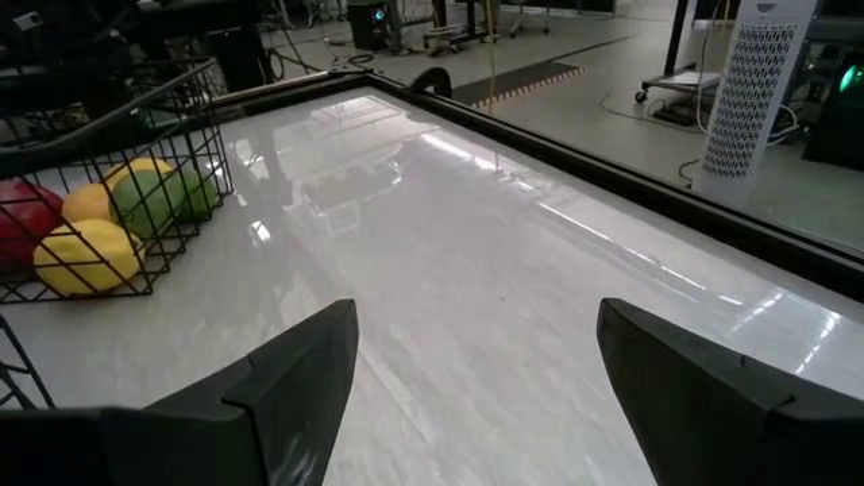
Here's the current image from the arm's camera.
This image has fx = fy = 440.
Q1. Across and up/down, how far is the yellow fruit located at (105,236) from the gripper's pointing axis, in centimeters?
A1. 25.2 cm left, then 4.7 cm down

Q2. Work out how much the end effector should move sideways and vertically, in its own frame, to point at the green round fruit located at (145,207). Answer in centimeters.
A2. 24.0 cm left, then 3.4 cm down

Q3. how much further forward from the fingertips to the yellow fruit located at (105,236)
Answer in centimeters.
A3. approx. 19.9 cm

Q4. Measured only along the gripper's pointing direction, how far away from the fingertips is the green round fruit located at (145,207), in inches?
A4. approx. 9.1 in

